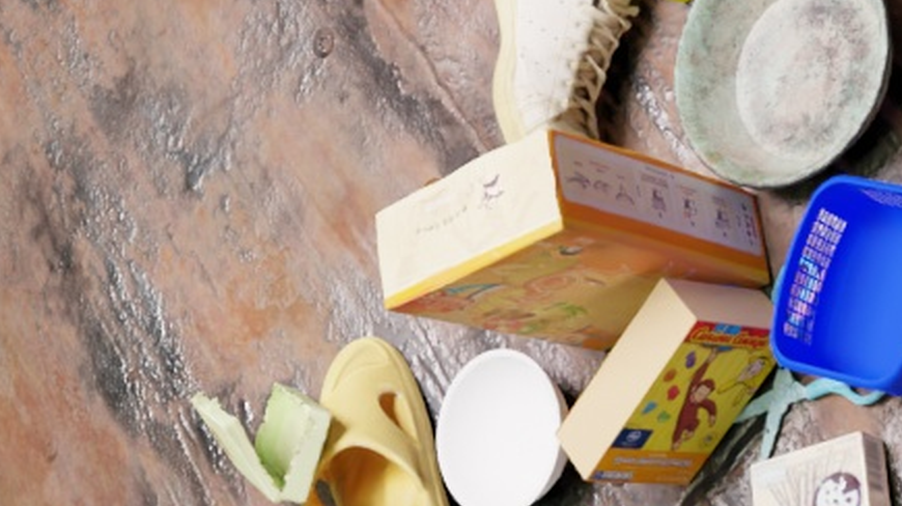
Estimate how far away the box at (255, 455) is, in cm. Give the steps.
Endpoints: (198, 417), (332, 417)
Physical span ~ 9.5 cm
Span in the image = 332 - 198 = 134 px
Focal length ~ 1900 px
Distance from the camera = focal length * physical span / span in the image = 1900 * 9.5 / 134 = 134.7 cm
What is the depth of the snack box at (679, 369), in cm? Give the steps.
Endpoints: (747, 288), (608, 482)
Physical span ~ 14.3 cm
Span in the image = sqrt((747 - 608)**2 + (482 - 288)**2) = 239 px
Distance from the camera = focal length * physical span / span in the image = 1900 * 14.3 / 239 = 113.7 cm
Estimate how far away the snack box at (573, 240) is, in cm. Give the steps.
Endpoints: (382, 210), (771, 282)
Physical span ~ 23.8 cm
Span in the image = sqrt((771 - 382)**2 + (282 - 210)**2) = 396 px
Distance from the camera = focal length * physical span / span in the image = 1900 * 23.8 / 396 = 114.2 cm
